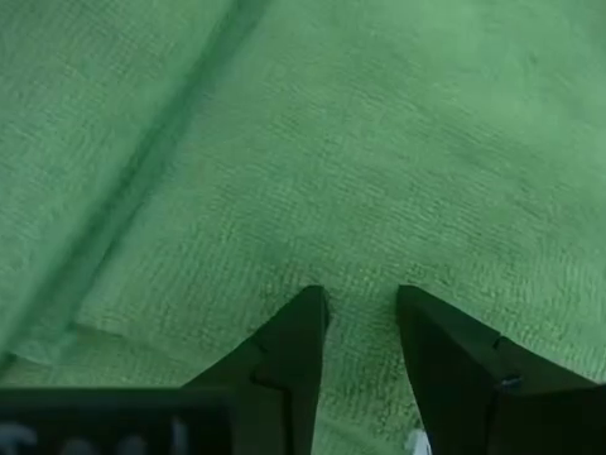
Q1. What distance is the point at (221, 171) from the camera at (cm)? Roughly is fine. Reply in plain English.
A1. Estimated at 11 centimeters.

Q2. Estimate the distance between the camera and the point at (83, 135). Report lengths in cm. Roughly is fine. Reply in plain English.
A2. 10 centimeters or so.

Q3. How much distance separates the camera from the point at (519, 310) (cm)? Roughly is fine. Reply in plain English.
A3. 11 centimeters, roughly.

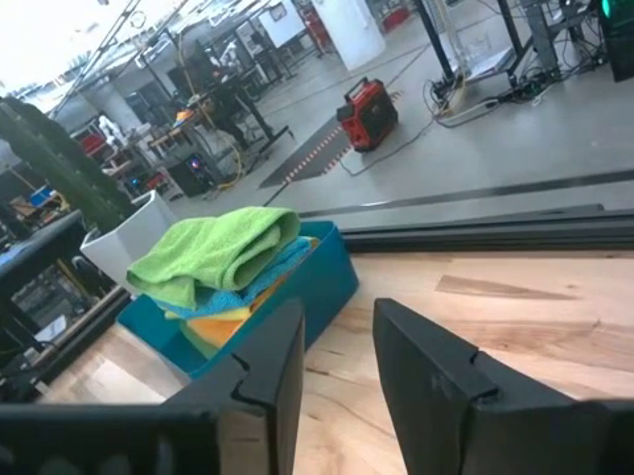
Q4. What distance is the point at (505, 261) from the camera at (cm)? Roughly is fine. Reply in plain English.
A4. Estimated at 34 centimeters.

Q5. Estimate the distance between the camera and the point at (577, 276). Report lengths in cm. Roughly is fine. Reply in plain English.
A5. 29 centimeters or so.

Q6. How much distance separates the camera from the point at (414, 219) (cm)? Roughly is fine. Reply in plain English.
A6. 226 centimeters, roughly.

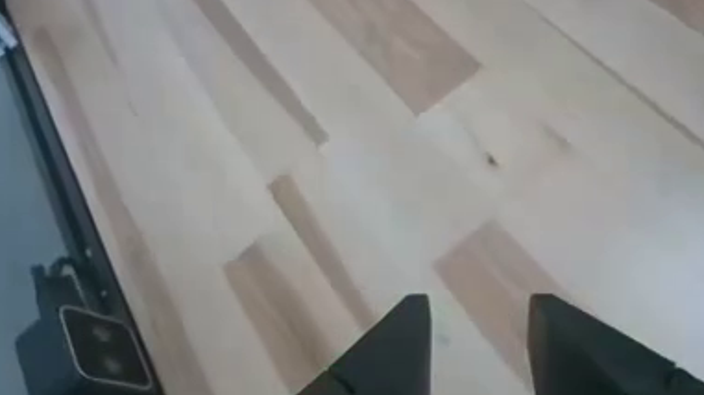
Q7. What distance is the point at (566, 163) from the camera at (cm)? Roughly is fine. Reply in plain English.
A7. Estimated at 28 centimeters.

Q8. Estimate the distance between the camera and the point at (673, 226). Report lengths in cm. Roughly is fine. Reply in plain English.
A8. 25 centimeters or so.

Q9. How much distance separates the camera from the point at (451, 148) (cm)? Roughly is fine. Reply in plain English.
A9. 31 centimeters, roughly.

